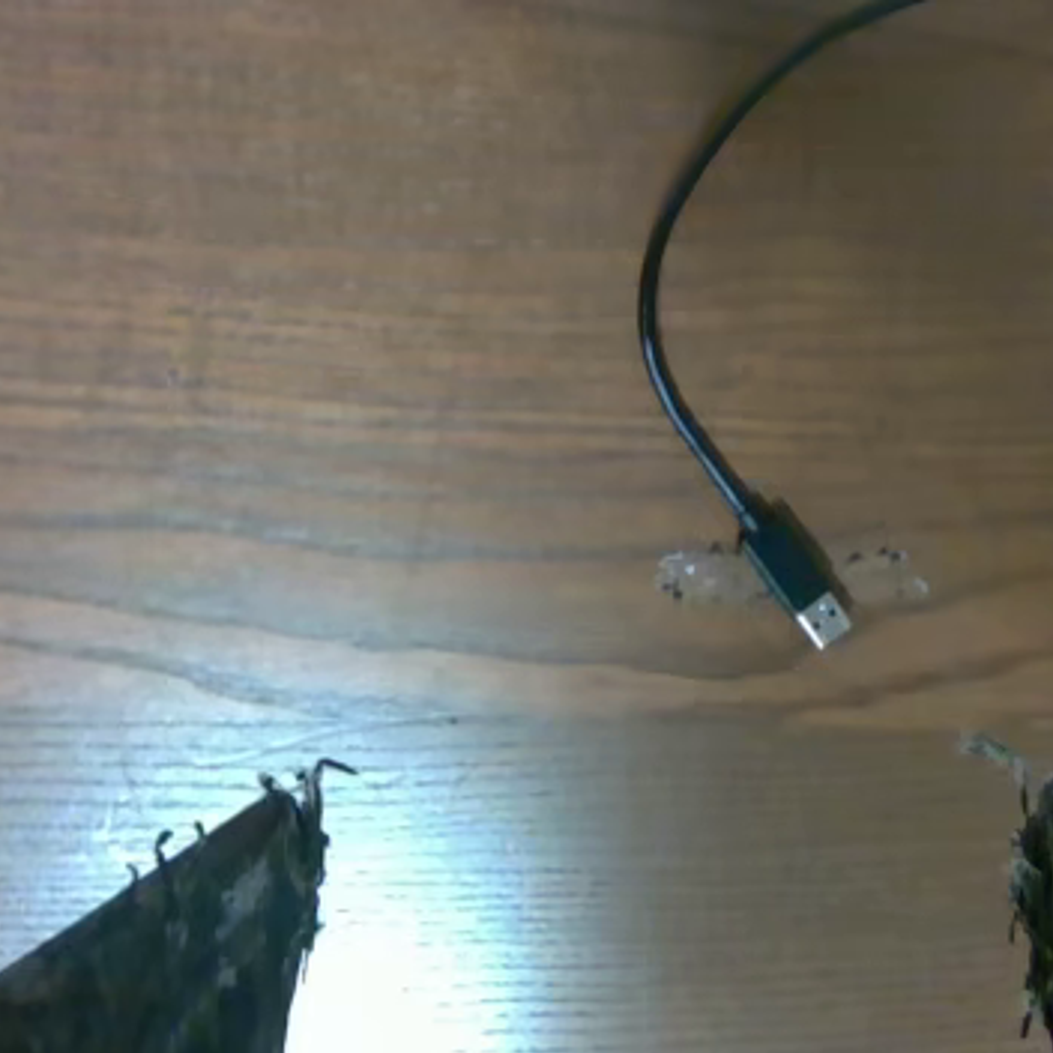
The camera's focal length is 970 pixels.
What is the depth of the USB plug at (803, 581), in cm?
28.0
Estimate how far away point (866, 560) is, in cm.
28.9
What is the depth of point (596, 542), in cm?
27.7
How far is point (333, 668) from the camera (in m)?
0.27
